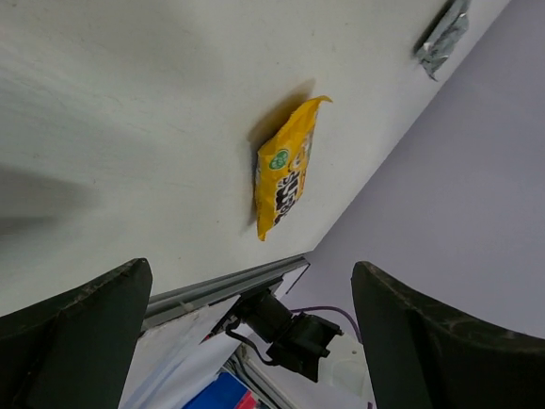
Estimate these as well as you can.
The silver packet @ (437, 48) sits 0.385 m from the camera.
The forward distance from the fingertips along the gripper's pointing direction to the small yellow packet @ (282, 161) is 0.102 m.
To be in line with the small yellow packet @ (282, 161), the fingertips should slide 0.018 m right.
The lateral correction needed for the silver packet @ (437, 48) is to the right.
